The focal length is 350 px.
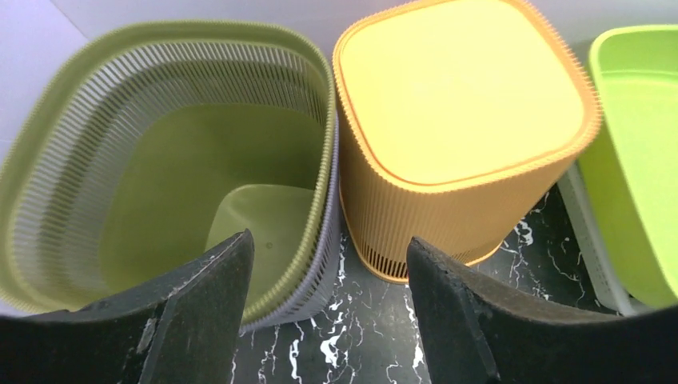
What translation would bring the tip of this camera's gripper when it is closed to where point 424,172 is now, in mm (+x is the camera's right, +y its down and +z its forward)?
(72, -36, 116)

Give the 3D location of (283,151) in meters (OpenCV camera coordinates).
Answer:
(-0.064, -0.057, 0.449)

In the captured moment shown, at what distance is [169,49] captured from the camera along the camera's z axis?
318mm

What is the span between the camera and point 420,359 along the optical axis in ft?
1.589

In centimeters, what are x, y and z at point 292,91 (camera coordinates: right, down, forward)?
(-4.0, -10.2, 33.9)

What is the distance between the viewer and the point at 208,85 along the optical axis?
35.7cm

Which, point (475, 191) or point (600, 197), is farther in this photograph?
point (600, 197)

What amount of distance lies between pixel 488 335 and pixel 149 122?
1.285ft

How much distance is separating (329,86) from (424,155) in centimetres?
9.1

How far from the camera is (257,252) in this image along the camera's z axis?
0.535 metres

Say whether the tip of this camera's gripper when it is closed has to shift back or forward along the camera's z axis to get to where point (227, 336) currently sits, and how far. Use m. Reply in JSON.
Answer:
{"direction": "back", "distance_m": 0.035}

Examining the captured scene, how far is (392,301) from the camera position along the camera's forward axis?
519 mm

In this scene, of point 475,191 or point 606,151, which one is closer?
point 475,191

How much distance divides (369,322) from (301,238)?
162 millimetres

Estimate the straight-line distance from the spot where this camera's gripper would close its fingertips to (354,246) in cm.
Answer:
41.6

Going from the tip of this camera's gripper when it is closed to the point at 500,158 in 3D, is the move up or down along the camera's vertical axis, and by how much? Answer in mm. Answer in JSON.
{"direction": "up", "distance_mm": 47}

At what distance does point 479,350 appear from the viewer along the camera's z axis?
7.3 cm

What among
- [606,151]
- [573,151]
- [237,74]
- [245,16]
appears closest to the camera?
[573,151]

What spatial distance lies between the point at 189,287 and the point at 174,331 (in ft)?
0.040

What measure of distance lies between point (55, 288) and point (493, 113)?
356 mm

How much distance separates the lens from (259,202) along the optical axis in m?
0.563

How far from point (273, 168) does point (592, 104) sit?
1.238ft

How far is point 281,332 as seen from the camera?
519 mm

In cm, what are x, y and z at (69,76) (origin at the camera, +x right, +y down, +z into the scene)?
(-22.5, -10.2, 29.2)

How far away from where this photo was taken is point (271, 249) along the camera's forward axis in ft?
1.749

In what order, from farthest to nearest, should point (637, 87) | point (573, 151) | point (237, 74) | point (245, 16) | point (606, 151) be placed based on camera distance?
1. point (637, 87)
2. point (245, 16)
3. point (606, 151)
4. point (237, 74)
5. point (573, 151)

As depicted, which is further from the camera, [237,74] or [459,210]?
[237,74]
